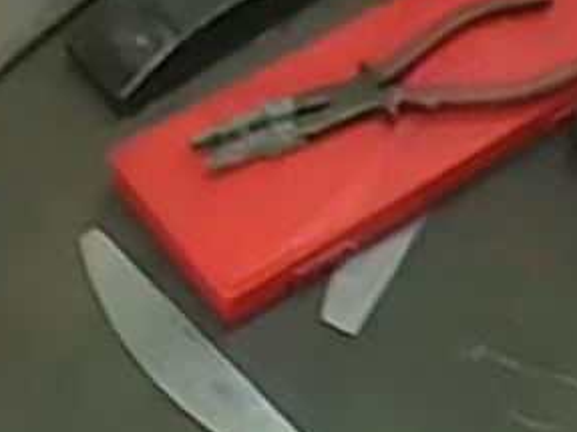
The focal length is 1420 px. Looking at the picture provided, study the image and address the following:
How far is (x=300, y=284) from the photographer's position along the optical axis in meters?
0.633

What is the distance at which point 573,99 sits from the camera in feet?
2.192

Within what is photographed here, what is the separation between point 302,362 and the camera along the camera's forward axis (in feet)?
2.015

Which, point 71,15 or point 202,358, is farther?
point 71,15

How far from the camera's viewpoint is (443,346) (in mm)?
623

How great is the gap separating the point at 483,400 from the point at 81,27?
10.61 inches

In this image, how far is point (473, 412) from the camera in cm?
60.7

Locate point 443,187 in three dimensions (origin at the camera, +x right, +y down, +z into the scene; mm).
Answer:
(71, -13, 647)

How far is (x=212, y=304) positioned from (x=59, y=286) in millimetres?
73

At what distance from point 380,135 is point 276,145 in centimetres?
4.8

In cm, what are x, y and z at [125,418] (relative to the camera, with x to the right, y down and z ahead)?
(-6.9, 8.6, 60.0)

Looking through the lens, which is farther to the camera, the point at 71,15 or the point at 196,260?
the point at 71,15

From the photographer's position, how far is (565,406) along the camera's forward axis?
1.985ft

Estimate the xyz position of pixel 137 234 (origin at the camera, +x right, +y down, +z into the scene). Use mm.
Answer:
(-68, 8, 642)

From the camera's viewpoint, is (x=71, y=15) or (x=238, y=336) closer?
(x=238, y=336)

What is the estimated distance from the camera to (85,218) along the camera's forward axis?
2.141 ft

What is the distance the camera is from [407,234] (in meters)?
0.638

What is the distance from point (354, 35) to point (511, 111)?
9.4cm

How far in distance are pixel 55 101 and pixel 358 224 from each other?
0.166 m

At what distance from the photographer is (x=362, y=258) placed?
2.089 ft

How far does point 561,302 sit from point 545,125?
0.088 m
